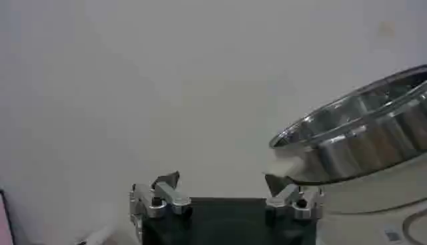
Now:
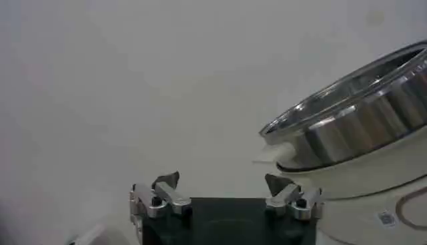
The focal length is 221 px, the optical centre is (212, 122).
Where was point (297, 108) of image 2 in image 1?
[306, 120]
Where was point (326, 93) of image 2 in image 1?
[336, 107]
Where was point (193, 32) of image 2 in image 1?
[206, 41]
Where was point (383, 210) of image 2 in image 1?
[389, 227]
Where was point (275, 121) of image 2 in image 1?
[284, 132]
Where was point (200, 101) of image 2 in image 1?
[210, 108]
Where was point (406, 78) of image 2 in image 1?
[417, 102]
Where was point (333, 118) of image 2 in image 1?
[344, 136]
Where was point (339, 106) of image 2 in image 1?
[350, 126]
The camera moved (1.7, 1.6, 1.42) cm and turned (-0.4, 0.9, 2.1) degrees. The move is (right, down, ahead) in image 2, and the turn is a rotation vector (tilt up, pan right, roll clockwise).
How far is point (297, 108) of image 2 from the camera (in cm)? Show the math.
Match in image 1: (306, 120)
Lens distortion: small
With the camera's turn undone = (306, 120) rotated by (0.4, -0.9, -2.1) degrees = (302, 115)
Shift in y = 115 - 108 = 7 px, too small to triangulate
Depth by eye: about 50.9 cm
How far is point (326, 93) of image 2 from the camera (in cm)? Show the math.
Match in image 1: (336, 107)
Lens distortion: small
With the camera's turn undone = (336, 107) rotated by (0.4, -0.9, -2.1) degrees = (331, 101)
Shift in y = 101 - 93 = 8 px, too small to triangulate
Depth by eye: about 49.8 cm
